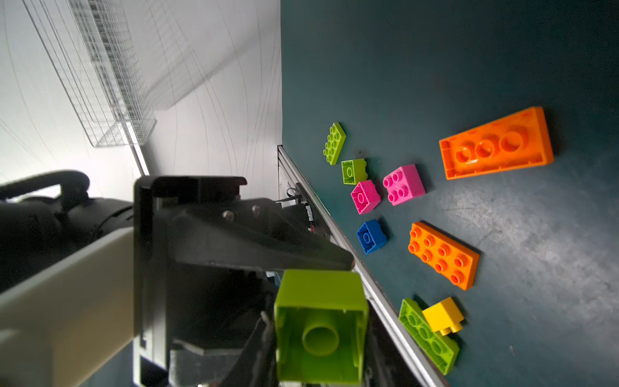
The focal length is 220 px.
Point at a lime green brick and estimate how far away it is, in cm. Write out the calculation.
Position in the image: (319, 329)
Opposite edges: (275, 325), (367, 328)
Apparent size = sqrt((367 - 275)^2 + (328 - 325)^2) = 92 px
Real size ≈ 3.2 cm
Depth = focal length * real size / apparent size = 220 * 3.2 / 92 = 7.7 cm
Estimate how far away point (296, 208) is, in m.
0.51
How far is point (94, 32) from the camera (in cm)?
44.5
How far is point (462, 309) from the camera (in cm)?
20.2
